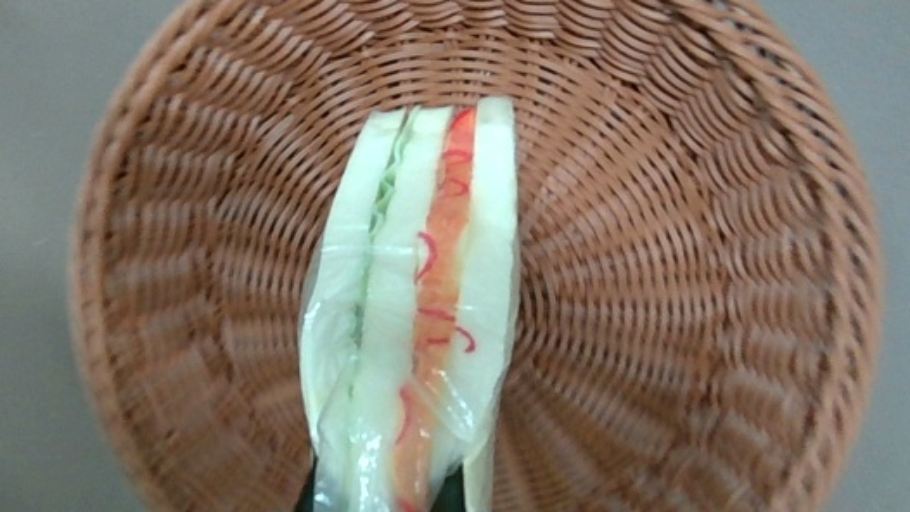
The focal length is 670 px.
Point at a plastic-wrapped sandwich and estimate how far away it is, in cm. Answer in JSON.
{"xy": [412, 286], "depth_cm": 16.1}
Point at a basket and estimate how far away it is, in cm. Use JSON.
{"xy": [685, 390], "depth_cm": 27.5}
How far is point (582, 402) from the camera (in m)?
0.282
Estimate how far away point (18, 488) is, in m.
0.341
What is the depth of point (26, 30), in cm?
29.9
